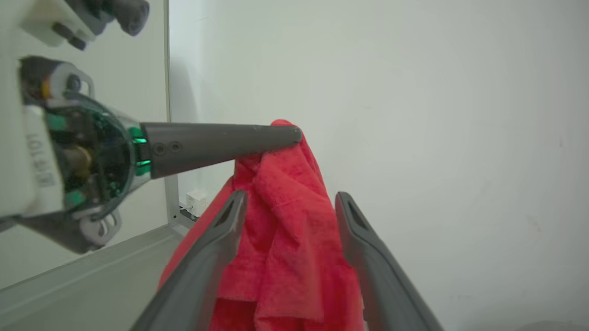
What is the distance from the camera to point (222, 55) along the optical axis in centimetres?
76.1

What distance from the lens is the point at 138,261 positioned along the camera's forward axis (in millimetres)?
826

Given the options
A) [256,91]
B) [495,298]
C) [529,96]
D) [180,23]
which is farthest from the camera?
[180,23]

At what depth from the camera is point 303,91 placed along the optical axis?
630mm

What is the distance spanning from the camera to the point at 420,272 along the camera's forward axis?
1.857ft

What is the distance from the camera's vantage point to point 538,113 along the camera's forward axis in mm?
379

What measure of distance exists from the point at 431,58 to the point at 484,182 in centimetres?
28.2

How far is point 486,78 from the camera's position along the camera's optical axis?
0.409 meters

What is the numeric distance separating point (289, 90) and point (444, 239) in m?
0.567

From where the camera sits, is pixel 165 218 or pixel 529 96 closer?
pixel 529 96

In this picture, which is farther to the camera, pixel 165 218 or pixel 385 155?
pixel 165 218

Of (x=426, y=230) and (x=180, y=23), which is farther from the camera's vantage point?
(x=180, y=23)

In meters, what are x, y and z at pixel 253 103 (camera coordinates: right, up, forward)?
(-0.131, 0.265, 0.737)

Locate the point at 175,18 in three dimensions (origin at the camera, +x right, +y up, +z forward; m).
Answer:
(-0.441, 0.620, 0.811)

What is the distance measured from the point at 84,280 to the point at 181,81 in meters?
0.808

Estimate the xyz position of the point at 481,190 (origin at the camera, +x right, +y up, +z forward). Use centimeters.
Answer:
(39.7, -1.4, 45.7)

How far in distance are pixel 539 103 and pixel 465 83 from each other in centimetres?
12.7

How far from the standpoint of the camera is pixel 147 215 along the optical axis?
809mm

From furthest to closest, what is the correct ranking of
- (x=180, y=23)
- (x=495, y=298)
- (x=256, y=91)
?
(x=180, y=23), (x=256, y=91), (x=495, y=298)

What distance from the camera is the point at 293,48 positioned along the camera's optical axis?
0.613 m

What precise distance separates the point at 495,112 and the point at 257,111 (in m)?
0.613

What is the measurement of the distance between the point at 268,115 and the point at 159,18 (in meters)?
0.399

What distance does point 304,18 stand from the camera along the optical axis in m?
0.575
